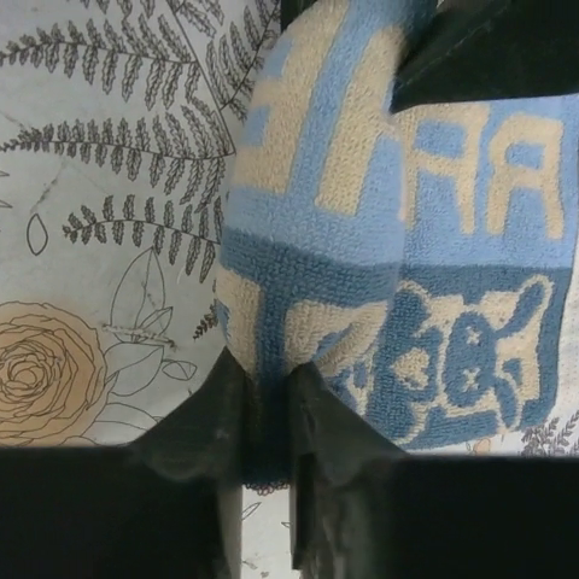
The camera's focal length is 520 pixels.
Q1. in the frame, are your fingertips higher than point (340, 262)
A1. No.

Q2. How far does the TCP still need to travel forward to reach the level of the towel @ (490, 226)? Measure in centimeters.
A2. 4.3 cm in the pointing direction.

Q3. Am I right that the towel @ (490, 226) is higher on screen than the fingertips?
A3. Yes.

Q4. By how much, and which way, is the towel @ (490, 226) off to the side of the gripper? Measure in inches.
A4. It's 2.8 in to the right.

